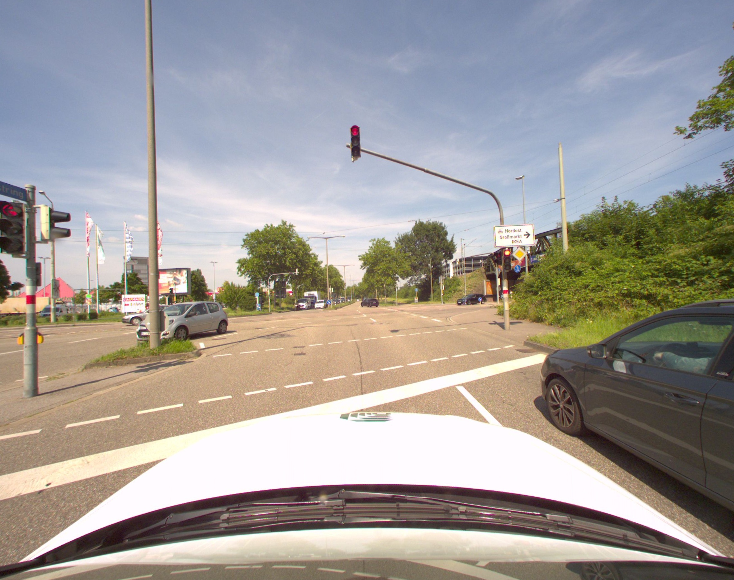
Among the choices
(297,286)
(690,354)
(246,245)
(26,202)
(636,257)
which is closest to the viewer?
(690,354)

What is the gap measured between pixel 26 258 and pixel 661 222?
2193cm

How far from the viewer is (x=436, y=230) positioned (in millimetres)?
64660

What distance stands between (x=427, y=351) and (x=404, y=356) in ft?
3.30

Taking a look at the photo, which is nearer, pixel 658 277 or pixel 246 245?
pixel 658 277

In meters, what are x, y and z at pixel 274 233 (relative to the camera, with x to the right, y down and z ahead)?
(-13.91, -8.30, 46.24)

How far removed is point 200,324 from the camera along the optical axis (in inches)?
491

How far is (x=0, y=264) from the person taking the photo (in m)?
36.5

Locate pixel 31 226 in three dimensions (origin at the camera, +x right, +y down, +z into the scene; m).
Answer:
(-5.55, -1.04, 5.05)

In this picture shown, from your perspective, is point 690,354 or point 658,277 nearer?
point 690,354

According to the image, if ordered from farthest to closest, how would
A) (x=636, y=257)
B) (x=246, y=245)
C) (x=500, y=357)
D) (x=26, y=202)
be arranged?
(x=246, y=245) > (x=636, y=257) > (x=500, y=357) > (x=26, y=202)

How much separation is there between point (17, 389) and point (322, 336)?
25.8 feet

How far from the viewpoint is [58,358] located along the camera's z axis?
896cm

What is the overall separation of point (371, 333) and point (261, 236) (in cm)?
3671

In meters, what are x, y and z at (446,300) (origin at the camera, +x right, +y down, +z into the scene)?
(14.44, 1.87, 57.33)

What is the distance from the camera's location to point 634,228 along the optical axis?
19914mm

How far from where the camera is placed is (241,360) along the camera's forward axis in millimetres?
7523

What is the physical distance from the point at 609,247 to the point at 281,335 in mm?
17001

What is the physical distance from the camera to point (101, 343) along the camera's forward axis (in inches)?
473

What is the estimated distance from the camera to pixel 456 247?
2648 inches

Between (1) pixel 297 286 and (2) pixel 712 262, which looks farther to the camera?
(1) pixel 297 286

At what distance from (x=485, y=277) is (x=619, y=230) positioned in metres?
41.3

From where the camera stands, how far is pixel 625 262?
1438 centimetres
